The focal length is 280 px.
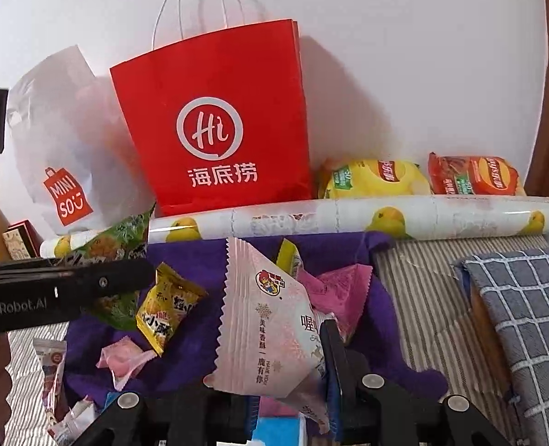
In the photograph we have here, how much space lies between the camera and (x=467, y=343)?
211 mm

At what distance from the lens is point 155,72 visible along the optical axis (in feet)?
0.916

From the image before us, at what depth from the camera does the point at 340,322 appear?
0.210 meters

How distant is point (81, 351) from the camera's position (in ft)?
0.752

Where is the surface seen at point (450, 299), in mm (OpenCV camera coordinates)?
(193, 79, 259)

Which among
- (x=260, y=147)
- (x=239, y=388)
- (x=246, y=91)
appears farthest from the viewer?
(x=260, y=147)

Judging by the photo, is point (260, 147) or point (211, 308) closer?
point (211, 308)

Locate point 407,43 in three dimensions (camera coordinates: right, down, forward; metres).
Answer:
(0.190, -0.277, 0.329)

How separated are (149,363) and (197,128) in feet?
0.881

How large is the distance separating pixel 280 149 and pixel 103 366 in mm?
315

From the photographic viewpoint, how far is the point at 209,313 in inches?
11.41

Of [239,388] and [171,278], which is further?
[171,278]

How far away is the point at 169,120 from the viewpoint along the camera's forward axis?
0.318 metres

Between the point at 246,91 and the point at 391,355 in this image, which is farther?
the point at 246,91

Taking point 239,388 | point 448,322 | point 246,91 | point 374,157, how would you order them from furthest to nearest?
point 374,157
point 246,91
point 448,322
point 239,388

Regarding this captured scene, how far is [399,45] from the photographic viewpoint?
13.11 inches

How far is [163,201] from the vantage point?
1.319ft

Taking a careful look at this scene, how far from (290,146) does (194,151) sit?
12.1cm

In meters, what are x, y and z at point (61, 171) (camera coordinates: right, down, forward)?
(-0.319, -0.087, 0.331)

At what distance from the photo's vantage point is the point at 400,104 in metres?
0.389

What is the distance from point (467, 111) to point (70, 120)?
23.65 inches

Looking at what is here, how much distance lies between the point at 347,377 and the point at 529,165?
2.017ft

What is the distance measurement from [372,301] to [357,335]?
35 millimetres
